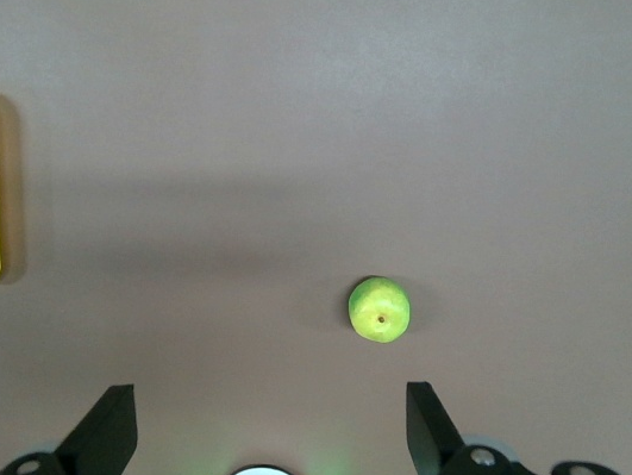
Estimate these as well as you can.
What distance is the apple near <377, 308> from the camera at? 23.3 in.
the depth at the spot at <340, 191>? 24.1 in.
Work out how far the spot at <50, 124> is from the camera's viewpoint. 23.0 in.
How far is the spot at <20, 1> from where the picture was taken? 21.4 in.
What is the true 3D distance from the spot at <50, 124> to the apple near <377, 308>? 19.2 in.
Estimate the camera's range to the spot at <324, 12>. 21.7 in.
Estimate depth: the spot at <201, 72>. 22.4 in.
Depth to the spot at <227, 95>, please. 22.7 in.
